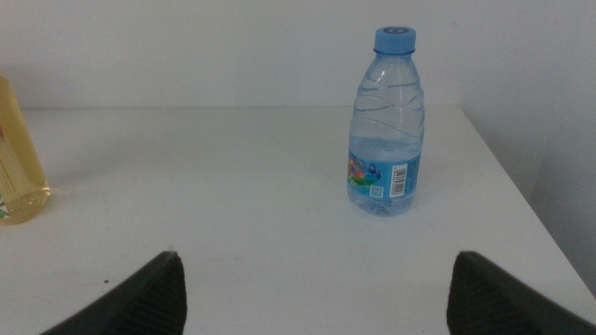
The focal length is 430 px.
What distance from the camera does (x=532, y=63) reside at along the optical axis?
1.952 feet

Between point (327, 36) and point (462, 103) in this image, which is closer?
point (327, 36)

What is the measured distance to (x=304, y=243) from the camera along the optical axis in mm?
375

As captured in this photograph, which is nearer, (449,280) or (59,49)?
(449,280)

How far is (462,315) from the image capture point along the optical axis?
0.11 meters

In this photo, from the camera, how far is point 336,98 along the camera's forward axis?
624mm

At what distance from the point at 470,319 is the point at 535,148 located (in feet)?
2.11

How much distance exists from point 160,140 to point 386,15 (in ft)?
1.08

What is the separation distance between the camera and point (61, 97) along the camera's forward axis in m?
0.63

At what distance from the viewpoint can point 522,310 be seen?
0.09 meters

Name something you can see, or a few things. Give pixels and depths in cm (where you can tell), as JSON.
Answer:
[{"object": "tea bottle", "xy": [11, 150], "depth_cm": 38.9}, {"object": "water bottle", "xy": [386, 131]}]

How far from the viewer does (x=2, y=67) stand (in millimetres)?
603

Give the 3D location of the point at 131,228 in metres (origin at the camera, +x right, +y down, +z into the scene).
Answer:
(-0.152, 0.056, 0.393)

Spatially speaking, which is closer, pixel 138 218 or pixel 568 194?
pixel 138 218

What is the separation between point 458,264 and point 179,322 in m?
0.07

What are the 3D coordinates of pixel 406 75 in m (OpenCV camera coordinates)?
(0.086, -0.073, 0.348)

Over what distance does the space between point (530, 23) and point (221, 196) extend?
45.0 cm

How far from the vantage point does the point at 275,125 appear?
587 millimetres
